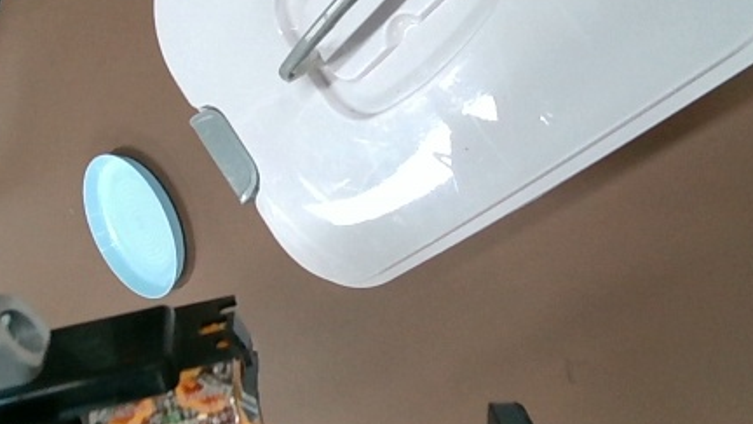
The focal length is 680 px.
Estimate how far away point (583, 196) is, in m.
0.45
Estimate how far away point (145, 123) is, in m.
0.75
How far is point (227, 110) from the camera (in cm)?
40.8
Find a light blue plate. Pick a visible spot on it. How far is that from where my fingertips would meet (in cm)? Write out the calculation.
Where the fingertips would meet: pixel (289, 418), depth ~ 16.4 cm
Light blue plate: pixel (129, 208), depth ~ 81.5 cm
Ahead = object depth - fingertip depth = 81.5 - 16.4 = 65.1 cm
Right of the fingertips ~ -23.5 cm
Down from the fingertips ~ -1.6 cm
Straight-line distance = sqrt(ahead**2 + right**2 + down**2) = sqrt(65.1**2 + (-23.5)**2 + (-1.6)**2) = 69.2 cm
